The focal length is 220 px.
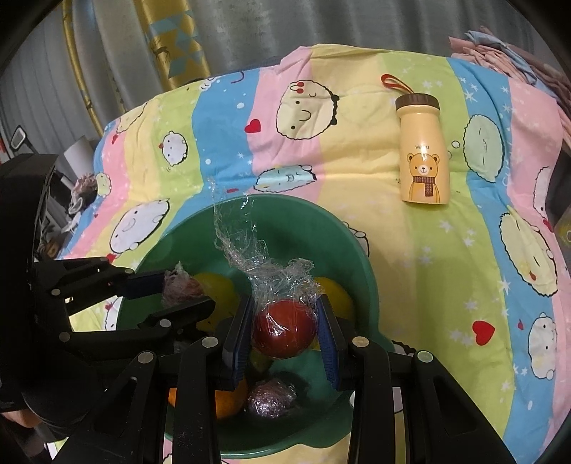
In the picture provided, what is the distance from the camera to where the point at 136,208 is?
41.5cm

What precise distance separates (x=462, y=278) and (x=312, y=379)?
179 millimetres

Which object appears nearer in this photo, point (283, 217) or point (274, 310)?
point (274, 310)

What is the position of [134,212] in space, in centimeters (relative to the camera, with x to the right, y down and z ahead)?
(-33.4, -6.9, 40.6)

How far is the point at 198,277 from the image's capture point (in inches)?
7.28

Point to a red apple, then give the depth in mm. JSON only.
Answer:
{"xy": [283, 330], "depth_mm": 99}

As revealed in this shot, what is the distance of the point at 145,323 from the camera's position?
0.103 m

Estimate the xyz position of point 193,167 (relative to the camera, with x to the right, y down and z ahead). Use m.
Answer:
(-0.181, -0.152, 0.395)

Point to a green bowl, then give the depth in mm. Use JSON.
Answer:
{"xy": [321, 232], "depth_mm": 169}

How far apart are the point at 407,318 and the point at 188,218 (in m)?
0.226

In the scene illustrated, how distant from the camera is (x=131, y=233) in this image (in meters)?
0.356

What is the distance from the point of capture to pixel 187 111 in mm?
336

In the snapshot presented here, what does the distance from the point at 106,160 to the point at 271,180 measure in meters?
0.497

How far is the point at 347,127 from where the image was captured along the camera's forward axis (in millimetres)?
273

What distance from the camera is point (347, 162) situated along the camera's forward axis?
312 millimetres

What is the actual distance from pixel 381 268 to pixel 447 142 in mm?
218

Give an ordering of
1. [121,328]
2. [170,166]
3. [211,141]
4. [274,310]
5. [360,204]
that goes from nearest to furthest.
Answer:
[274,310] < [121,328] < [360,204] < [211,141] < [170,166]

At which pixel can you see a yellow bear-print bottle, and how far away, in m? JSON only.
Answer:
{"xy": [423, 149], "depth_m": 0.201}

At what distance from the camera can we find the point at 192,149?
373 mm

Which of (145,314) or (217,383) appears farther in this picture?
(145,314)
